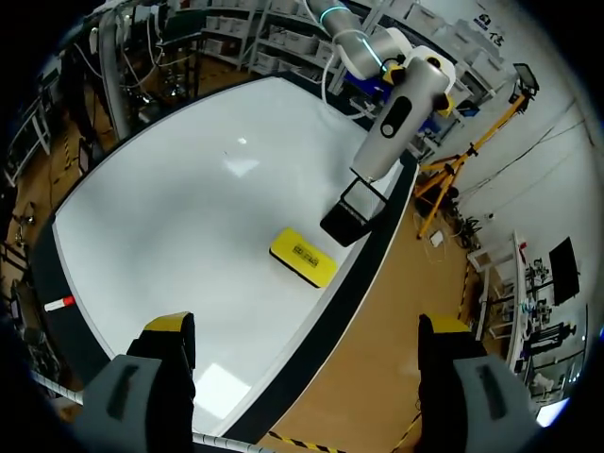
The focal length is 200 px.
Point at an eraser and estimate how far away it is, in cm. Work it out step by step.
Location: (302, 258)
Edges: (276, 237), (331, 279)
Size in the image = sqrt((331 - 276)**2 + (279 - 237)**2) = 69 px
Real size ~ 11.3 cm
Depth = focal length * real size / size in the image = 200 * 11.3 / 69 = 32.8 cm
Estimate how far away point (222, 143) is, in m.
0.387
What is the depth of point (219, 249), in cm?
30.0
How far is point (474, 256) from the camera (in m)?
1.756
